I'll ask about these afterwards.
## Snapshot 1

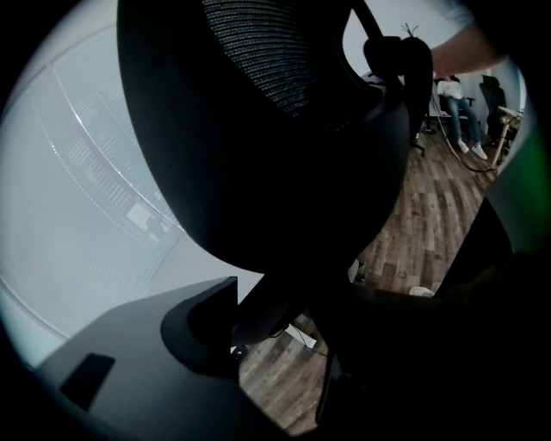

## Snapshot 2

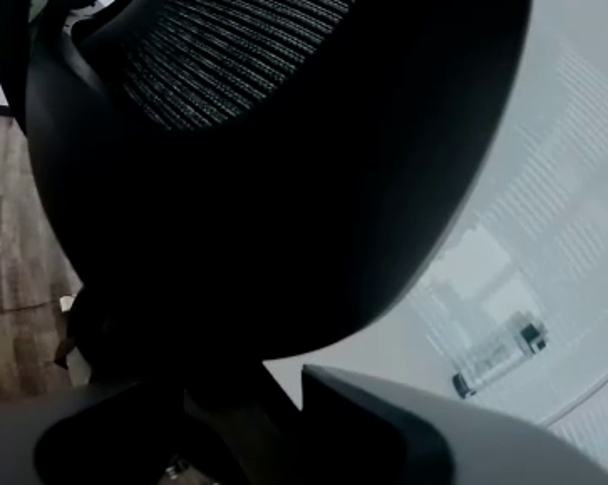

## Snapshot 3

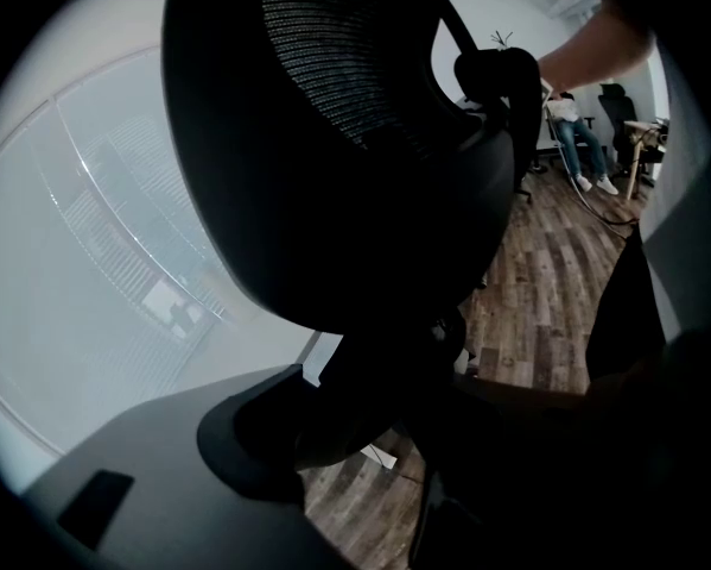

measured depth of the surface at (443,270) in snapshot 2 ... 655 mm
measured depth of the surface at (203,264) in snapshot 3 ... 604 mm
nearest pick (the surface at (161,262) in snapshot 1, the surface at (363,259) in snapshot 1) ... the surface at (161,262) in snapshot 1
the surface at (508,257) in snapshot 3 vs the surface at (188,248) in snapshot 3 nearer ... the surface at (188,248) in snapshot 3
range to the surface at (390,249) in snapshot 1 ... 813 mm
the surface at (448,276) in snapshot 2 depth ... 648 mm
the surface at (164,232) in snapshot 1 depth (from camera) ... 531 mm
